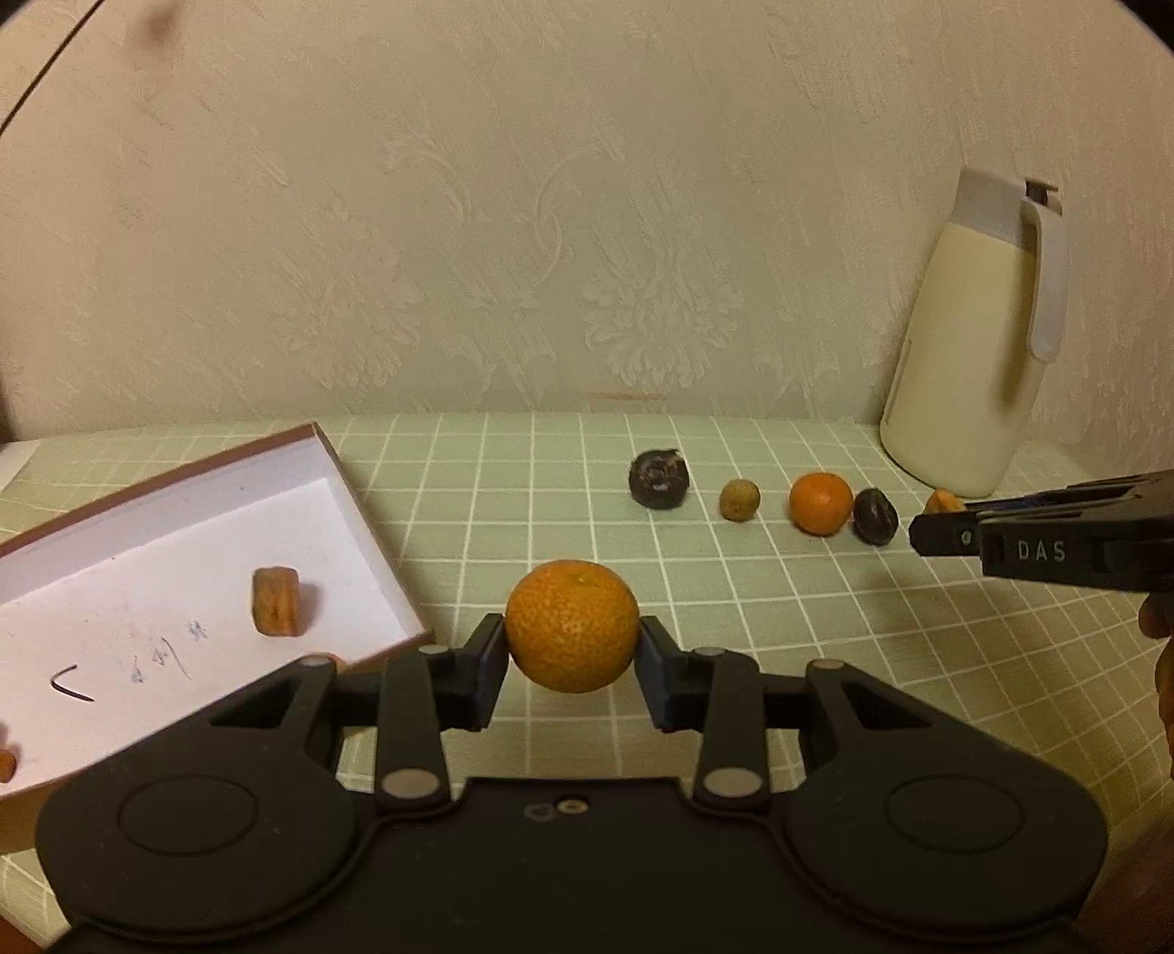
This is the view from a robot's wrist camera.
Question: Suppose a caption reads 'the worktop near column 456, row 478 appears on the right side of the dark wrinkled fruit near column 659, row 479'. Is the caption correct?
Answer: No

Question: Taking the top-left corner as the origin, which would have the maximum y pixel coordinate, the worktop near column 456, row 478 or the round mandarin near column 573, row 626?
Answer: The round mandarin

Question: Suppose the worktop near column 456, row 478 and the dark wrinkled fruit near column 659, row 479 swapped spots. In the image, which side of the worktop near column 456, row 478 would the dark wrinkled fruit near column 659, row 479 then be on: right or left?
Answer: Left

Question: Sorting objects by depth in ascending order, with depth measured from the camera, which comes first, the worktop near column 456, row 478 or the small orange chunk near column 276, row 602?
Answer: The small orange chunk

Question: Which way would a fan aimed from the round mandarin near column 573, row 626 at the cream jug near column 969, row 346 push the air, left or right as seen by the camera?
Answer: Right

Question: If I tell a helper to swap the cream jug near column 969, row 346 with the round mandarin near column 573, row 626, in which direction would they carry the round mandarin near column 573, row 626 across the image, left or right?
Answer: Right

